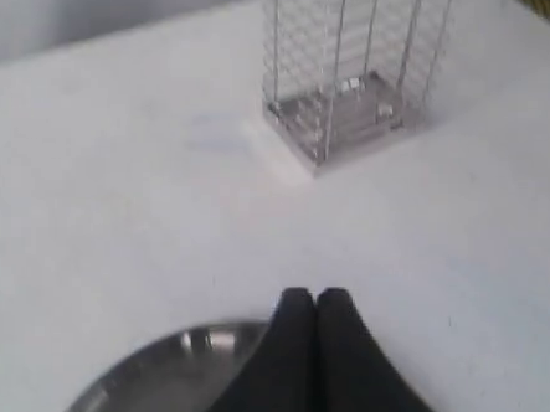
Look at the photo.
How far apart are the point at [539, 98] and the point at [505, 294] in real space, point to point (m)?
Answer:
About 0.298 m apart.
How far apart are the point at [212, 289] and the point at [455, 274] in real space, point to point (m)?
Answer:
About 0.207 m apart.
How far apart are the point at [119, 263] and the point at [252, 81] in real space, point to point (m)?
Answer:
About 0.273 m apart.
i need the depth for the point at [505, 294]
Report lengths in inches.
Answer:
Estimated at 20.3 in.
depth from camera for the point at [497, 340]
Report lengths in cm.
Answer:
Maybe 48.6 cm.
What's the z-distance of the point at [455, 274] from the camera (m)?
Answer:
Roughly 0.526 m.
